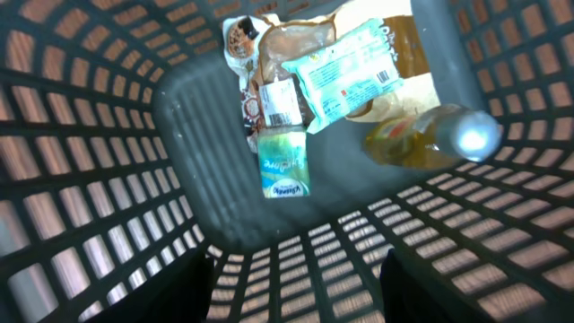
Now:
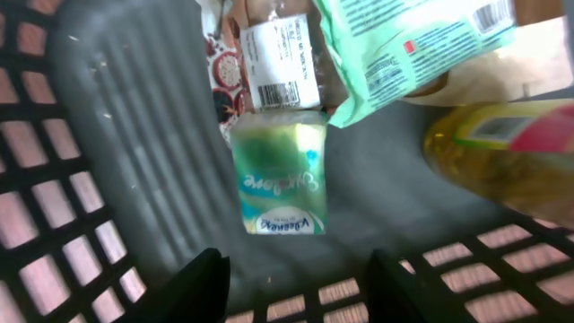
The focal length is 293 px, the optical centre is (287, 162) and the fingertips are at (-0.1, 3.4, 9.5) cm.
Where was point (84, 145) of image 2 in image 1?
[169, 152]
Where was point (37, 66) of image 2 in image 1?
[148, 109]
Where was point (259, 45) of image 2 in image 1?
[269, 94]
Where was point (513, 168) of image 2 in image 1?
[394, 145]
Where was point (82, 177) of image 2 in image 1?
[168, 169]
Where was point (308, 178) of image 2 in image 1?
[298, 161]
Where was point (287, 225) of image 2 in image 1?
[287, 190]
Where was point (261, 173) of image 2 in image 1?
[273, 159]
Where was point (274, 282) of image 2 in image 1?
[281, 232]
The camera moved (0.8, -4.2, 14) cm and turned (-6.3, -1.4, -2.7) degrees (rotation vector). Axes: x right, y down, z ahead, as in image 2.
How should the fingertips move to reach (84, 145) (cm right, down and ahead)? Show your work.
Match in image 1: (169, 152)
Lens distortion: small
Corrected for the turn = (169, 152) rotated by (6.3, 1.4, 2.7) degrees = (177, 114)
Parallax in x = 177 - 84 = 93 px
Pixels from centre = 177 - 287 = -110 px
Depth = (focal length * move right - pixels from centre * move ahead) / parallax = (293 * 0.8 - (-110) * 14) / 93 = (234.4 - (-1540)) / 93 = 1774.4 / 93 = 19.1 cm
Right of the camera = (x - centre x) * depth / focal length = (84 - 287) * 19.1 / 293 = -13.2 cm
Down from the camera = (y - centre y) * depth / focal length = (145 - 162) * 19.1 / 293 = -1.1 cm
Offset = (right, down, depth) - fingertips = (-13.2, -1.1, 19.1) - (-0.1, 3.4, 9.5) = (-13.1, -4.5, 9.6) cm
If I closed now, would that point be between the fingertips? no
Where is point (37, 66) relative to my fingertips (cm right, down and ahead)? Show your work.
Match in image 1: (148, 109)
Lens distortion: small
Corrected for the turn = (148, 109) rotated by (6.3, 1.4, 2.7) degrees = (156, 69)
Parallax in x = 156 - 37 = 119 px
Pixels from centre = 156 - 287 = -131 px
Depth = (focal length * move right - pixels from centre * move ahead) / parallax = (293 * 0.8 - (-131) * 14) / 119 = (234.4 - (-1834)) / 119 = 2068.4 / 119 = 17.4 cm
Right of the camera: about -15.1 cm
Down from the camera: about -5.7 cm
Offset = (right, down, depth) - fingertips = (-15.1, -5.7, 17.4) - (-0.1, 3.4, 9.5) = (-15.0, -9.1, 7.9) cm
If I closed now, would that point be between the fingertips? no
